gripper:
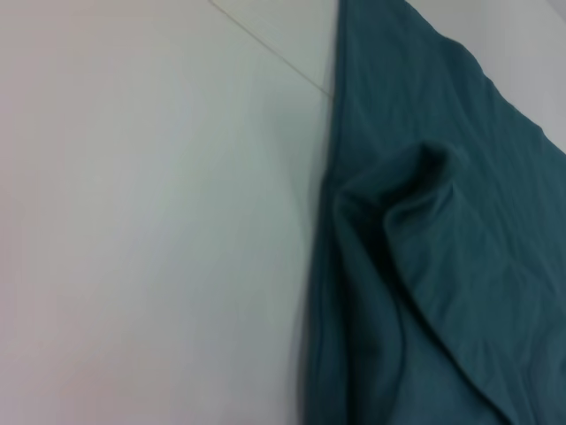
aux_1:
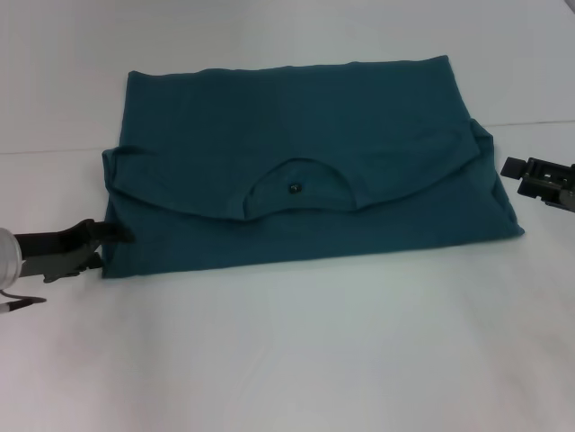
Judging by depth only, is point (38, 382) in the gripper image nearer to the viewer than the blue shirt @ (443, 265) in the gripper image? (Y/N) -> Y
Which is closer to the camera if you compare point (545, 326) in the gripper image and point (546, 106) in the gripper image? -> Point (545, 326) in the gripper image
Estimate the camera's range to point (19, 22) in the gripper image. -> Around 199 millimetres
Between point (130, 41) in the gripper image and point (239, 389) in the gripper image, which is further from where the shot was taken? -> Point (130, 41) in the gripper image
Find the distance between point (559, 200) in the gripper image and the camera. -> Around 489 millimetres
